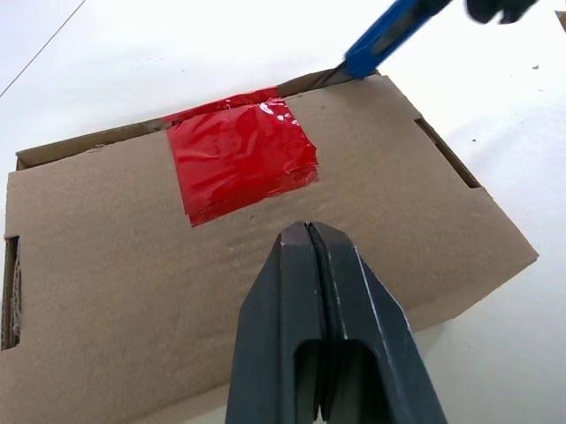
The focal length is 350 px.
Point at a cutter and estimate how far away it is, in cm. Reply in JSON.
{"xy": [389, 30], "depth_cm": 14.3}
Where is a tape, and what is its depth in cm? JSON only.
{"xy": [240, 162], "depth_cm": 12.2}
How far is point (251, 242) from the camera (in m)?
0.11
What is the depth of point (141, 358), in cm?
8.8
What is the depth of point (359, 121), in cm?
13.4
